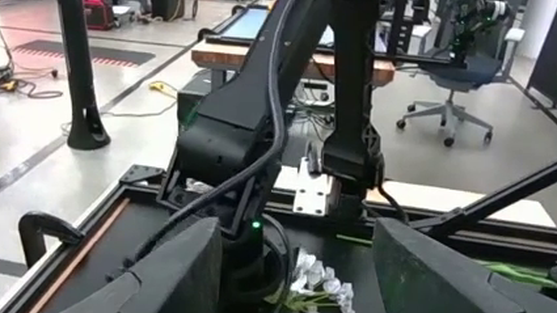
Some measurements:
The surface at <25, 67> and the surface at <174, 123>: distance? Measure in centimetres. 186.2 centimetres
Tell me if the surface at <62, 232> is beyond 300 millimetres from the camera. Yes
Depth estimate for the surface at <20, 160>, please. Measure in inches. 94.5 inches
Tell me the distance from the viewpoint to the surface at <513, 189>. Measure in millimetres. 597 millimetres
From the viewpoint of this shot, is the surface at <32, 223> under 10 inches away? No
